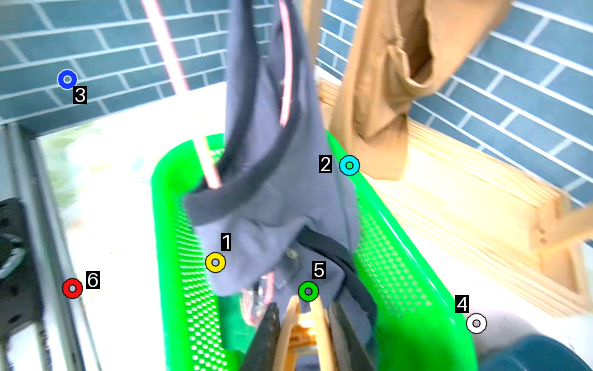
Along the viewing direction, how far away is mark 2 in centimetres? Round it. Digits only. 31
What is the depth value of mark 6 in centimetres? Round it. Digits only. 27
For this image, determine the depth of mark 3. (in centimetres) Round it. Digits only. 43
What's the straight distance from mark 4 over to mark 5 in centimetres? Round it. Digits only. 27
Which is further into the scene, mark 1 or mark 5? mark 5
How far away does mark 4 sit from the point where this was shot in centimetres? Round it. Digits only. 30
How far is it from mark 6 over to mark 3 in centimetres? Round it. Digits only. 41
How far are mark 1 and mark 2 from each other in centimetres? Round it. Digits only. 24
